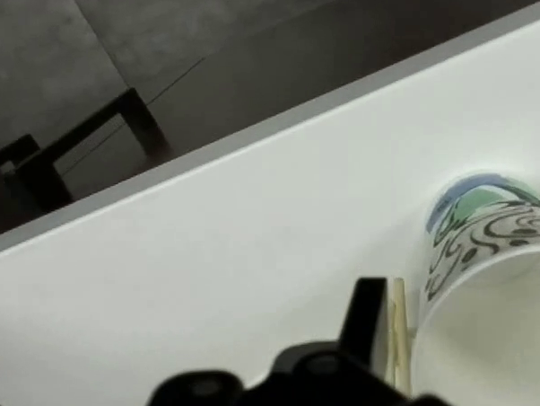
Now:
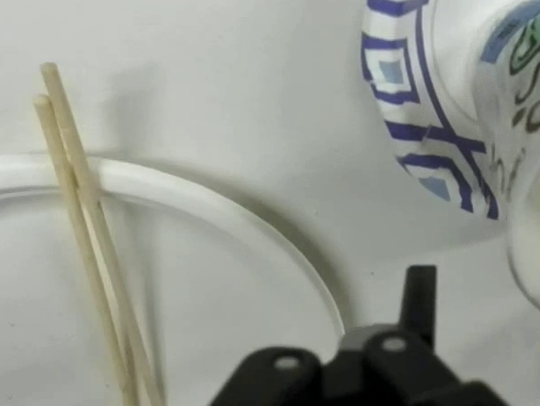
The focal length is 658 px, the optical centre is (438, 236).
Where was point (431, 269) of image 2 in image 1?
moved
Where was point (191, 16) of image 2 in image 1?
hidden
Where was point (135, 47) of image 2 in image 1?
hidden
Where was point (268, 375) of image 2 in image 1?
on the gripper
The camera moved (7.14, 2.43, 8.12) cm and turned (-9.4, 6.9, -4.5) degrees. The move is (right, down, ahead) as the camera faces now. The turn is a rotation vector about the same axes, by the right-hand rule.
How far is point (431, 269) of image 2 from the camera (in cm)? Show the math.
Same point in image 1: it moved, so can't triangulate
Depth ≈ 15.6 cm
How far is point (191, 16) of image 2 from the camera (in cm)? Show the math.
Same point in image 1: hidden, so can't triangulate
Depth ≈ 24.0 cm
